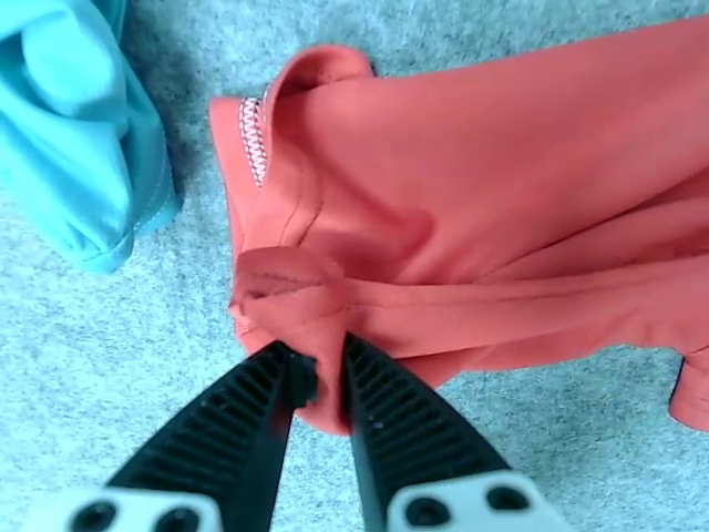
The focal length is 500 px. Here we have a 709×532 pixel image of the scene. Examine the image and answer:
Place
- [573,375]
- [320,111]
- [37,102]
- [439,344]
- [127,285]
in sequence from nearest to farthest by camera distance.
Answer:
[37,102] → [320,111] → [439,344] → [127,285] → [573,375]

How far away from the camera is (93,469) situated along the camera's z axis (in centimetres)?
24.5

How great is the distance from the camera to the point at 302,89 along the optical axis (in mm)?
148

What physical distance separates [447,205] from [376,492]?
0.10 meters

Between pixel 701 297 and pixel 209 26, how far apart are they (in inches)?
7.14

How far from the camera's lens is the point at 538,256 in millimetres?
167

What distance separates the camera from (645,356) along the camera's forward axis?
8.47 inches

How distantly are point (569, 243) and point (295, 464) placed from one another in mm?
161

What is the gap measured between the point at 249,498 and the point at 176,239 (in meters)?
0.12

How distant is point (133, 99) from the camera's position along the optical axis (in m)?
0.15

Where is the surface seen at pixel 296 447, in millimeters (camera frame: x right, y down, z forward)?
(-21, 87, 237)

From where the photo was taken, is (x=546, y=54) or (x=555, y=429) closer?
(x=546, y=54)

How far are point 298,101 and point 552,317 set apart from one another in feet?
0.35

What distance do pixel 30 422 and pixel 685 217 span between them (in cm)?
27.3

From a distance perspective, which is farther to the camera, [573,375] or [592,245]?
[573,375]

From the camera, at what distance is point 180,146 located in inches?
6.66

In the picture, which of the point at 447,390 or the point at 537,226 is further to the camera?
the point at 447,390

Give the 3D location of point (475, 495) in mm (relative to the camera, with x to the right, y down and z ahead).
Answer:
(19, 34, 72)

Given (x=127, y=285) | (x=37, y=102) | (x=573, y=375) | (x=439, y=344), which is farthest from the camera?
(x=573, y=375)

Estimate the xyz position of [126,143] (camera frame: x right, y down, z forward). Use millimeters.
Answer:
(-61, -33, 144)

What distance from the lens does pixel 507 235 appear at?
164 millimetres

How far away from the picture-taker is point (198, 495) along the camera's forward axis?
0.249ft

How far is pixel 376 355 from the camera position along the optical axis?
0.12 m
